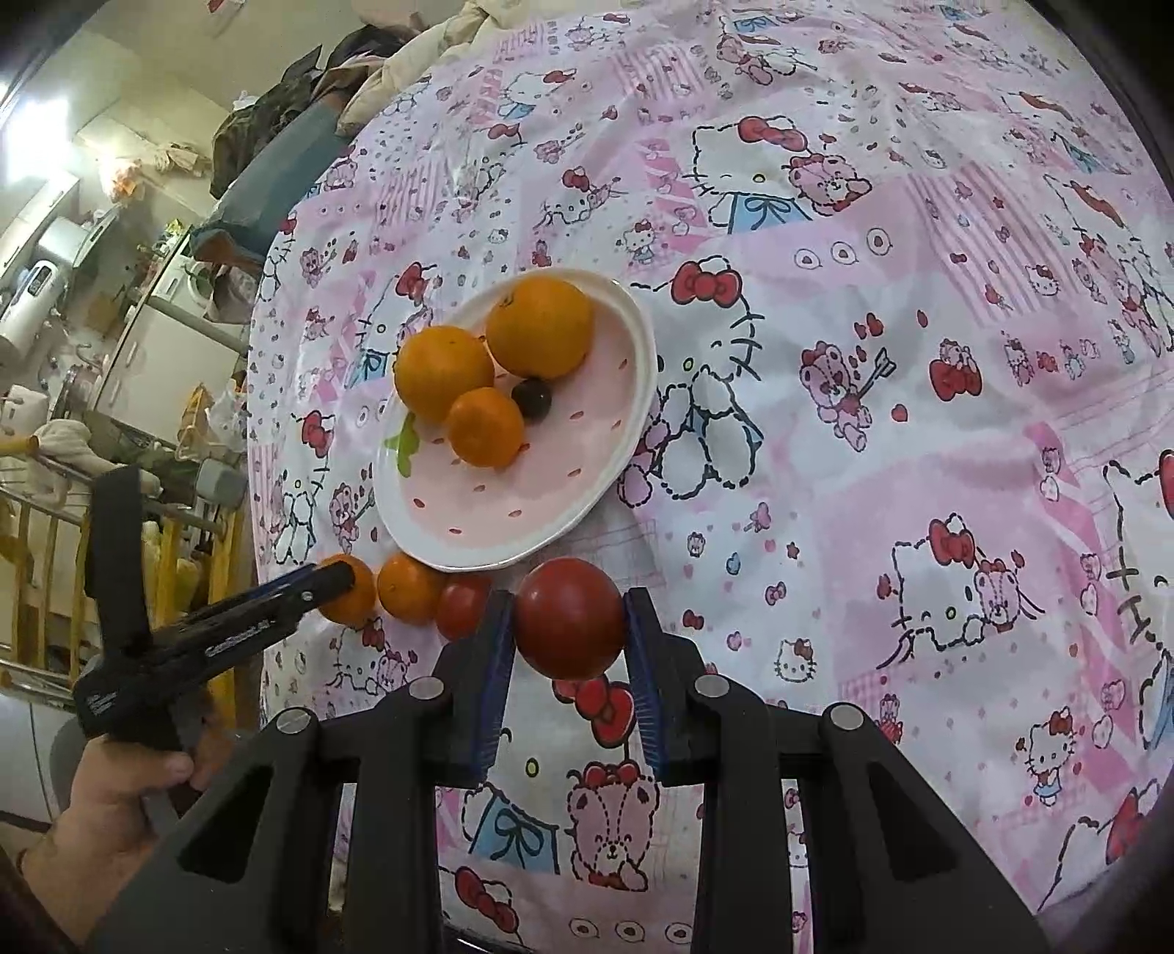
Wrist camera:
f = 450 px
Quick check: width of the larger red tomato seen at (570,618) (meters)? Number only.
0.027
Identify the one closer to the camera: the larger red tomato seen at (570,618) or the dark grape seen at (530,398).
larger red tomato
